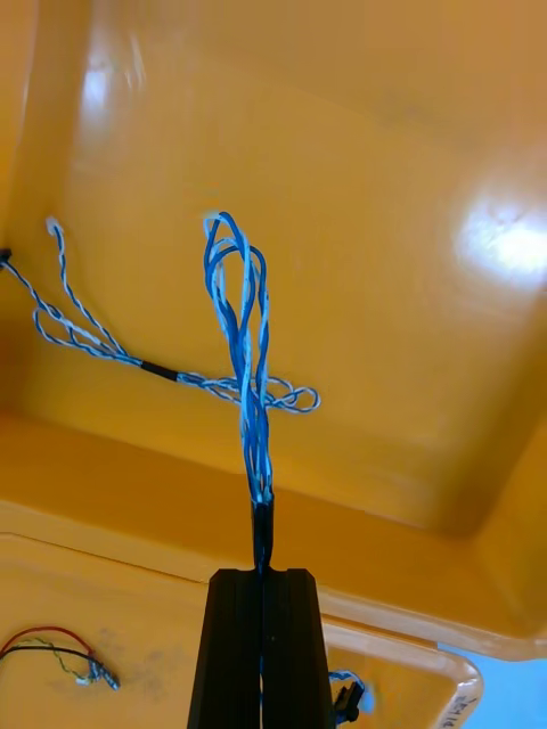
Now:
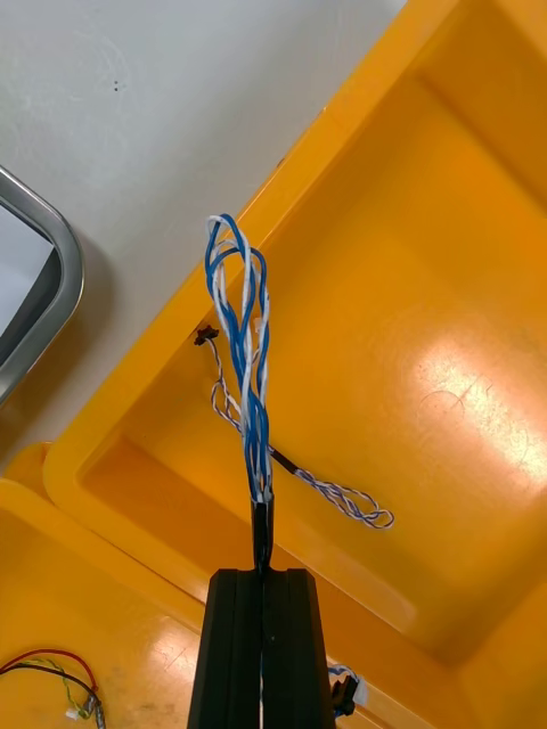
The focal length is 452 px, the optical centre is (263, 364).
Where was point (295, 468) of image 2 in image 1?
[176, 374]
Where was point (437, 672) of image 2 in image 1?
[440, 549]
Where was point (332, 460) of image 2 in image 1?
[213, 351]
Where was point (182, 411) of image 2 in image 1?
[24, 354]
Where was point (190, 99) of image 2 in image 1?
out of view
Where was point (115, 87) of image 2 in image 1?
out of view
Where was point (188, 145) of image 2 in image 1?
out of view
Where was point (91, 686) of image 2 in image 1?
[87, 652]
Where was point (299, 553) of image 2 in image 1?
[227, 465]
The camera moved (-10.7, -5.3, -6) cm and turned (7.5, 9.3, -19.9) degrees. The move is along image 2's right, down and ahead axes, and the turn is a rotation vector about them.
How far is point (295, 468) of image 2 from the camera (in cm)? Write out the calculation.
In image 1: (176, 374)
Lens distortion: small
Without the rotation = (176, 374) rotated by (-7.5, -9.3, 19.9) degrees = (89, 389)
Shift in x = 89 - 295 = -206 px
Pixels from centre = 89 - 263 = -174 px
Depth = (focal length * move right - pixels from centre * move ahead) / shift = (452 * (-10.7) - (-174) * (-6)) / (-206) = (-4836.4 - 1044) / (-206) = -5880.4 / (-206) = 28.5 cm
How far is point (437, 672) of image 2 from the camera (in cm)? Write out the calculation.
In image 1: (440, 549)
Lens distortion: too large to triangulate
Depth ~ 30.9 cm
